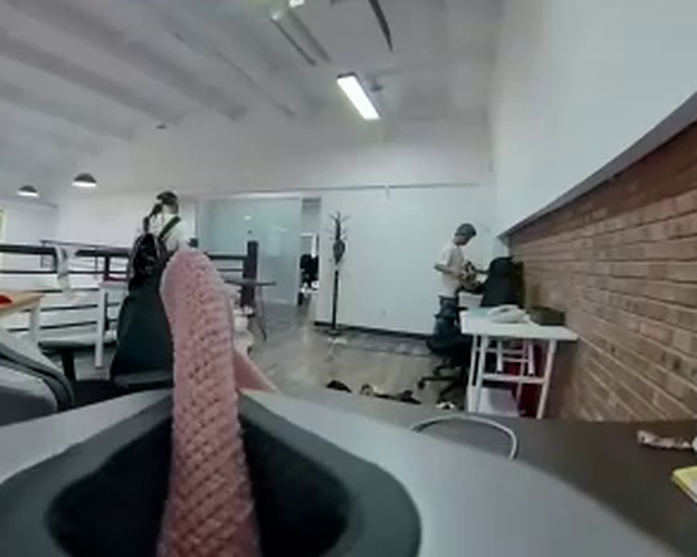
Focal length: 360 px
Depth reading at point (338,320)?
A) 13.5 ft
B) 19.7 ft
B
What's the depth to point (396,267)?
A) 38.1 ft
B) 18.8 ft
B
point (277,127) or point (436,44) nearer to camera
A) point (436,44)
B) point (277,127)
A
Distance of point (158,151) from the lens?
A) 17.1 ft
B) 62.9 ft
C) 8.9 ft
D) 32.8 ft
A
